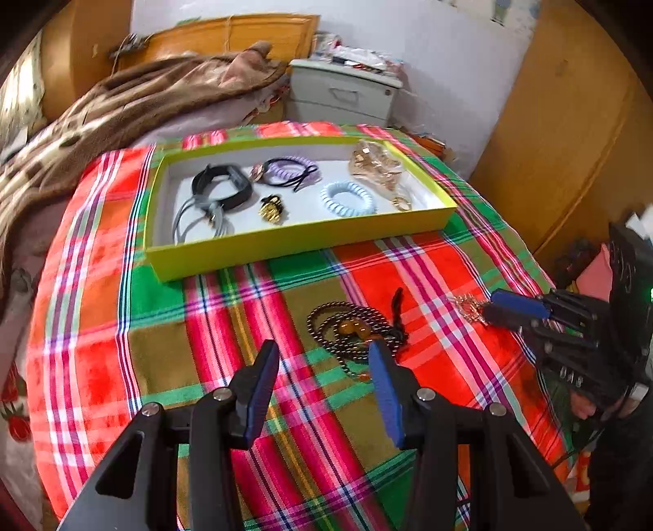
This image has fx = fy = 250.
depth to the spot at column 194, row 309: 5.9 in
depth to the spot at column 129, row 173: 8.6 in
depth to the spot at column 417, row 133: 39.9 in
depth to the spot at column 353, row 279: 7.3 in
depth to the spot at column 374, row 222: 7.6 in
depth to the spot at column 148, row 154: 9.8 in
